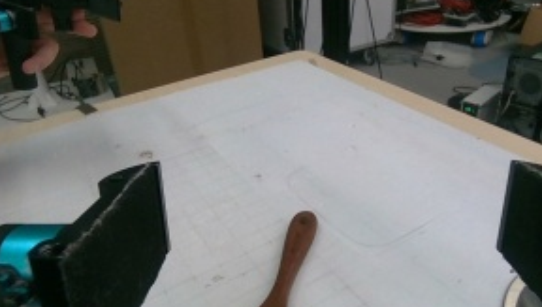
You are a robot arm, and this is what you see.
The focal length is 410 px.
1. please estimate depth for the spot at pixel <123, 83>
195.3 centimeters
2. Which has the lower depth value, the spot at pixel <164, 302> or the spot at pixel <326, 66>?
The spot at pixel <164, 302>
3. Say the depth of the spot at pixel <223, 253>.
34.7 centimeters
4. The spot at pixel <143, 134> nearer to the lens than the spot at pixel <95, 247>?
No
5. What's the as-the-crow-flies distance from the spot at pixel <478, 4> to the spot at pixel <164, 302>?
317.7 centimeters
